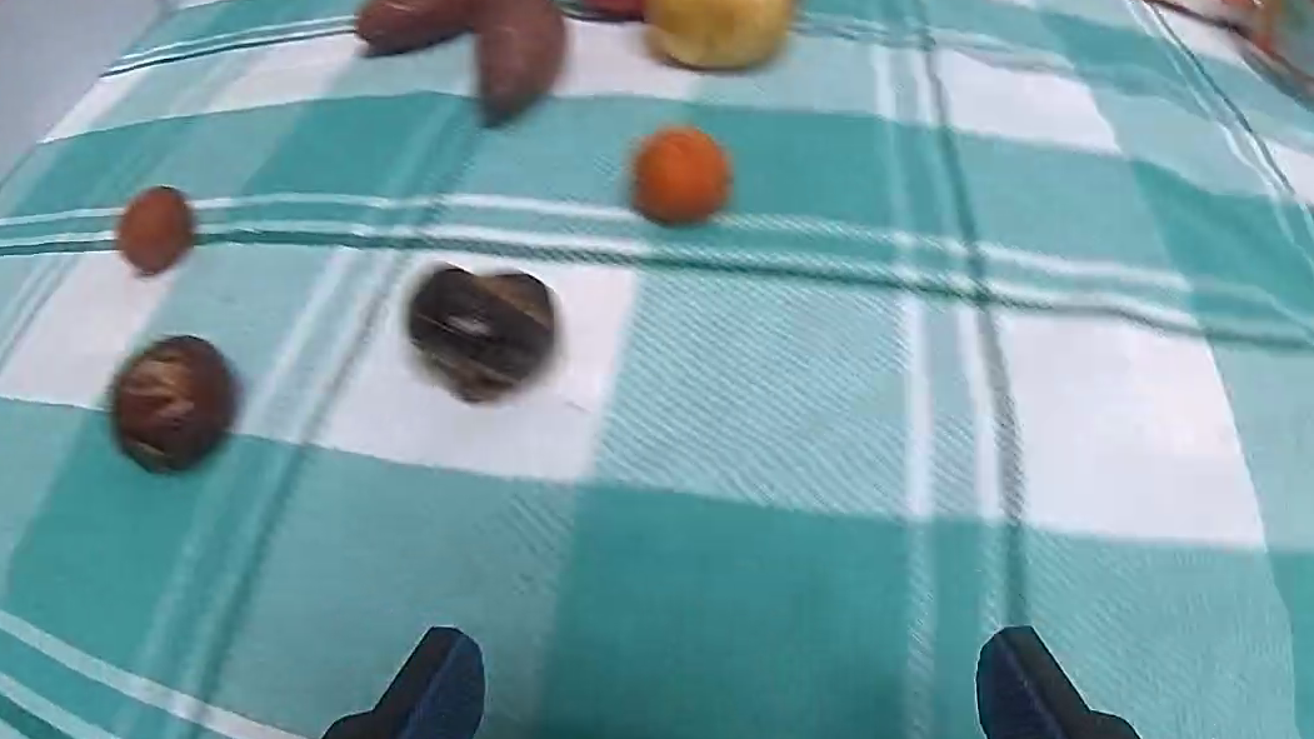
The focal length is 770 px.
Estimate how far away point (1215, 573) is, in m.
0.165
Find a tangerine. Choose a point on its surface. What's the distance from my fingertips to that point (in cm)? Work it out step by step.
Where the fingertips would meet: at (730, 646), depth ~ 12.9 cm
Tangerine: at (680, 175), depth ~ 22.1 cm
Forward = object depth - fingertip depth = 22.1 - 12.9 = 9.2 cm
Right of the fingertips ~ -1.4 cm
Down from the fingertips ~ -11.4 cm
Straight-line distance = sqrt(forward**2 + right**2 + down**2) = sqrt(9.2**2 + (-1.4)**2 + (-11.4)**2) = 14.7 cm
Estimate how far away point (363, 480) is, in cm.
17.4
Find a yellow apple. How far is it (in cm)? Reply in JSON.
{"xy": [722, 0], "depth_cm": 26.4}
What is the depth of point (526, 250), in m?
0.225
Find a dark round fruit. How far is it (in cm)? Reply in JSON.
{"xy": [171, 400], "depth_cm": 16.2}
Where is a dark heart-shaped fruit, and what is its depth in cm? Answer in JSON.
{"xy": [480, 331], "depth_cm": 17.3}
